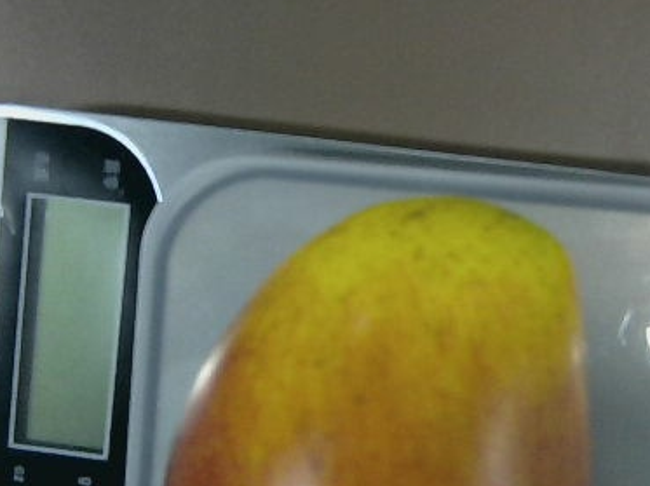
1. What is the Euclidean distance between the spot at (441, 474) and the spot at (297, 23)? [m] Leave out the unit.
0.110
2. What is the Euclidean distance between the spot at (260, 122) and the spot at (560, 248)? [m] Leave out the unit.
0.075
3. What is the Euclidean distance between the spot at (6, 316) and the spot at (330, 253)? [m] Leave out the unit.
0.077
